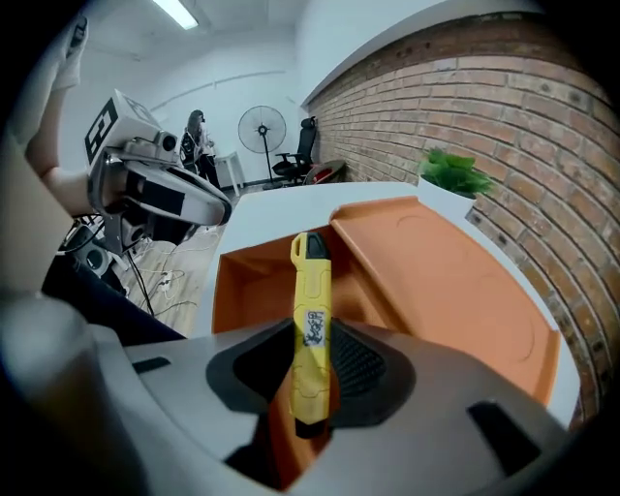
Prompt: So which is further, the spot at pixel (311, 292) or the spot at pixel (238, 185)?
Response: The spot at pixel (238, 185)

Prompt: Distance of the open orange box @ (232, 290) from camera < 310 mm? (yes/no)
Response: Yes

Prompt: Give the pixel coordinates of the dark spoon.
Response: I don't see any dark spoon in this image.

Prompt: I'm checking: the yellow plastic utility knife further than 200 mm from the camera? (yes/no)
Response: No

